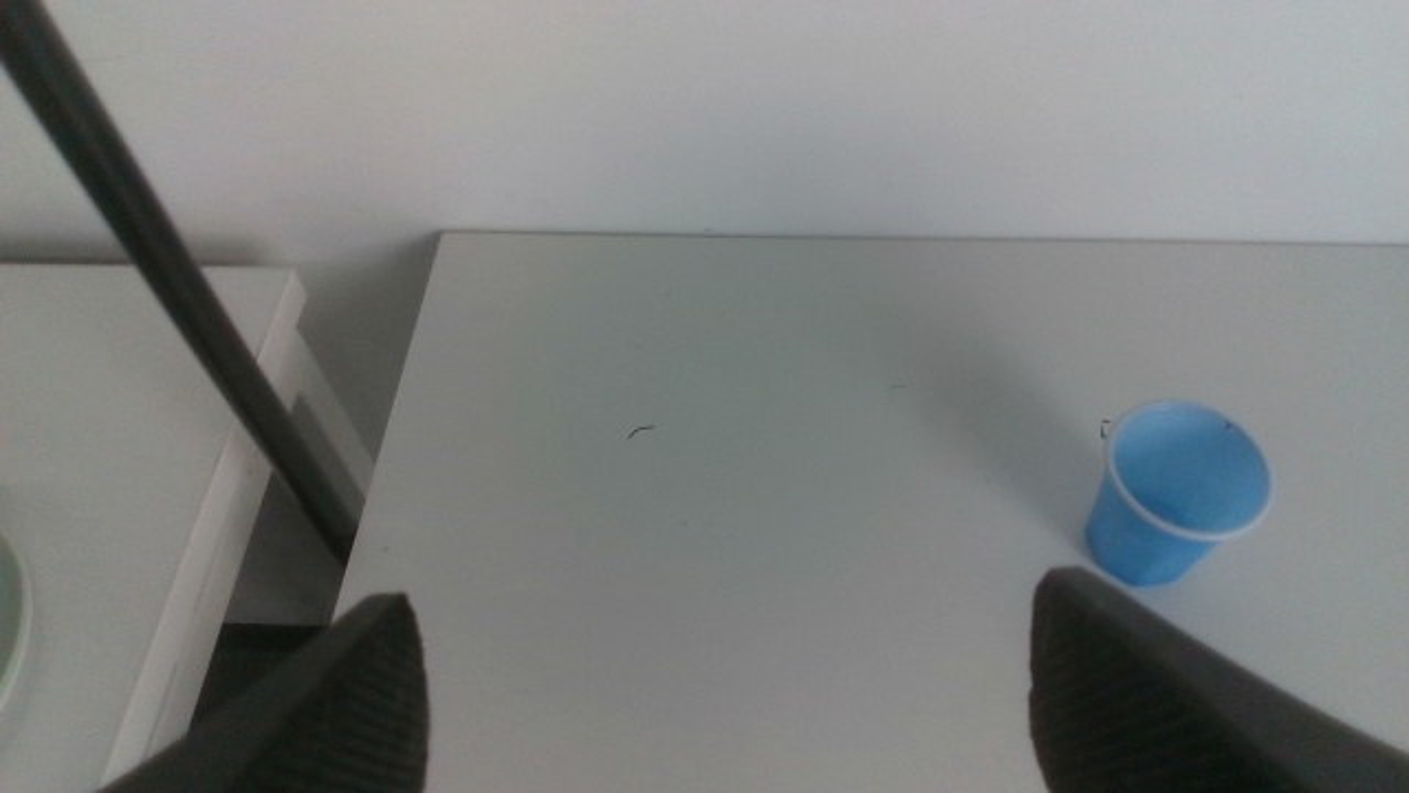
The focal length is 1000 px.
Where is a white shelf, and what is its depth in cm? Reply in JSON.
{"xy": [133, 419], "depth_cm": 57.6}
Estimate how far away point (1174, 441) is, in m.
0.474
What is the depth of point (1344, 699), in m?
0.453
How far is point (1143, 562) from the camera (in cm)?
47.4
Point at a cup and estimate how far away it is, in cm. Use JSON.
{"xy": [1181, 490], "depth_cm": 48.2}
